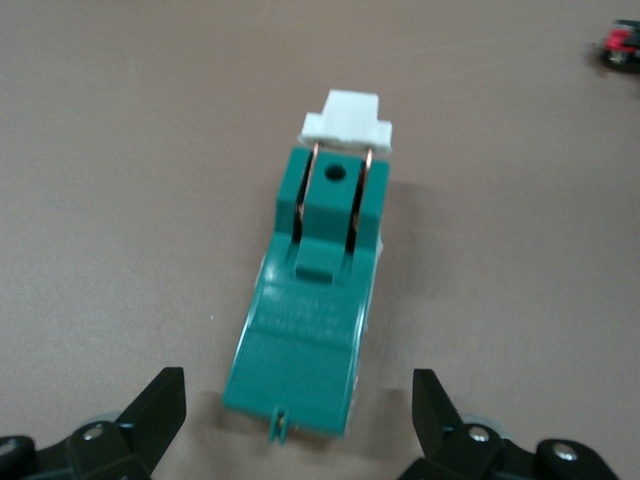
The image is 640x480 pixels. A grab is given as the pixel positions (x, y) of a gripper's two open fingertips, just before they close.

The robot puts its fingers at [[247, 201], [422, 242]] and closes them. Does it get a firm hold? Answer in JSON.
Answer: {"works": true}

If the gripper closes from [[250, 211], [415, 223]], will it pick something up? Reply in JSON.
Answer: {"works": true}

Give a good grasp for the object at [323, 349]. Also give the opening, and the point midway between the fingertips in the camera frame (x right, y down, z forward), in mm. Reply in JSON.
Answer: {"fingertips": [[246, 251], [400, 279]], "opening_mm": 67, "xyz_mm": [0, 9, 166]}

